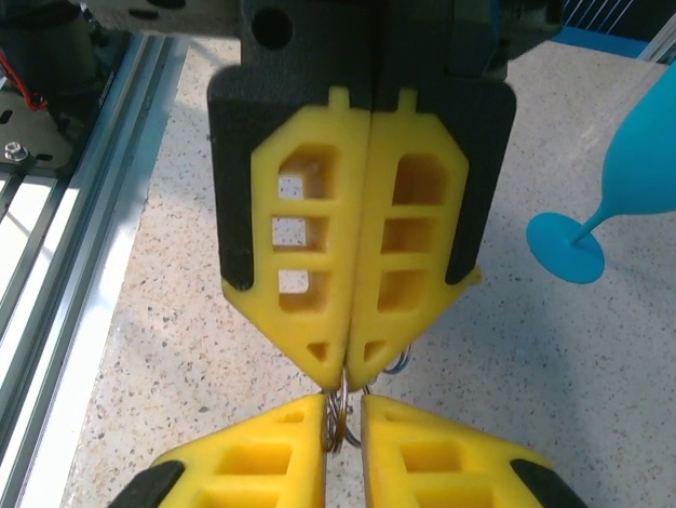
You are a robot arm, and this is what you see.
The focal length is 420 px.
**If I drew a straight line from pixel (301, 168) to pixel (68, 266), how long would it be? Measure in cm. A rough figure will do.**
26 cm

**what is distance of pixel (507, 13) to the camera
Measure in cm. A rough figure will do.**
9 cm

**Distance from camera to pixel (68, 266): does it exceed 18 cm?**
Yes

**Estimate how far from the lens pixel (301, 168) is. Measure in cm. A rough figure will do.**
8 cm

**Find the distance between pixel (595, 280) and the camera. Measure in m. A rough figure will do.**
0.36 m

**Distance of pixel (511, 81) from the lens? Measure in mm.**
509 mm

